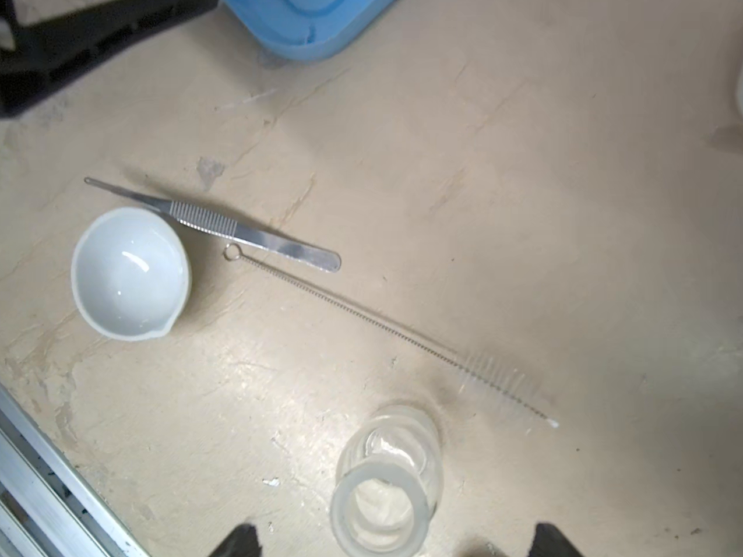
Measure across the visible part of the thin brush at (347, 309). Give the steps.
Physical span ≈ 18.3 cm
Edge pixels: (225, 248), (526, 399)
Apparent span = √((526 − 225)² + (399 − 248)²) = 337 px
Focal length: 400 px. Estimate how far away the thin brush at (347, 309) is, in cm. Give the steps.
Distance = focal length × physical span ÷ apparent span = 400 × 18.3 ÷ 337 = 21.7 cm
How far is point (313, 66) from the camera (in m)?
0.218
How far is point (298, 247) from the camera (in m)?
0.217
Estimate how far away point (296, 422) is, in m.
0.220
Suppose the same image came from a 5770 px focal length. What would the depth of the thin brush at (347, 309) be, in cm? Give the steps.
Distance = focal length × physical span ÷ apparent span = 5770 × 18.3 ÷ 337 = 313.3 cm
